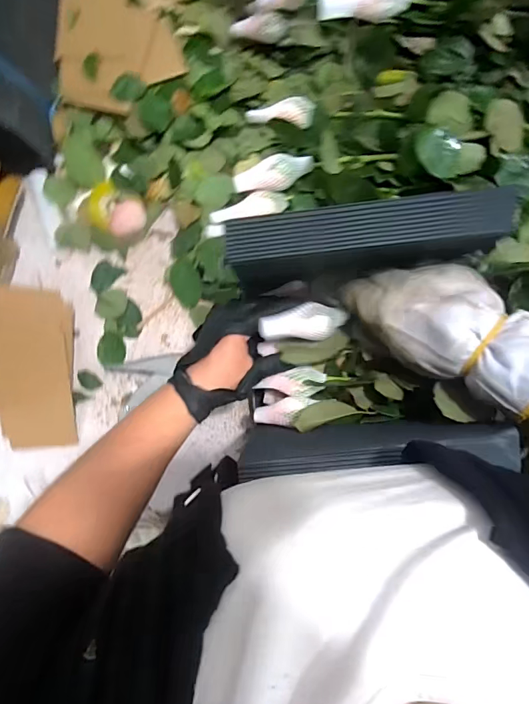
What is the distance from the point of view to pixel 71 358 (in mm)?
501

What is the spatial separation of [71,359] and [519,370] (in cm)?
45.8

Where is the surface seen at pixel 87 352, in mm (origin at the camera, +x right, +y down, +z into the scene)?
(-219, 0, 518)

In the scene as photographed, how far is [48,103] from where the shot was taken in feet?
1.603

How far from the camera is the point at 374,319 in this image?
355mm

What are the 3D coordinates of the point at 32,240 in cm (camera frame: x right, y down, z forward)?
(-28.8, -13.9, 52.2)

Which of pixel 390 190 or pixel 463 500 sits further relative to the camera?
pixel 390 190

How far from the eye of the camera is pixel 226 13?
510mm

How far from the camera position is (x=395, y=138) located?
0.446 metres

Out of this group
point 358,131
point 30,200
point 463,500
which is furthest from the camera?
point 30,200

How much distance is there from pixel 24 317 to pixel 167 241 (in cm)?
18.6

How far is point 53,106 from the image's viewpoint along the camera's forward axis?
0.495 metres

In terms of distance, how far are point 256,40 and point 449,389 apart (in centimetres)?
44.7

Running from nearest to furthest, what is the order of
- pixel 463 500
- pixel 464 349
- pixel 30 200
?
1. pixel 463 500
2. pixel 464 349
3. pixel 30 200

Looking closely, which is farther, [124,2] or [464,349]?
[124,2]

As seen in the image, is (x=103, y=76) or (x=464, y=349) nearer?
(x=464, y=349)

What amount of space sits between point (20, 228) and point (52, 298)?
0.404ft

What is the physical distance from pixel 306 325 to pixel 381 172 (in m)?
0.201

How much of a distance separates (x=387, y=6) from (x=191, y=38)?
23.1cm

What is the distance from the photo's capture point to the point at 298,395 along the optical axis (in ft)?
1.375

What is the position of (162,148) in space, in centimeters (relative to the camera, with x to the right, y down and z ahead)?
(-12.2, -24.4, 50.3)

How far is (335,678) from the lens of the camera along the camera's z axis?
15.4 cm

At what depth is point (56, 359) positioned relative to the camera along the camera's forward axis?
0.490m
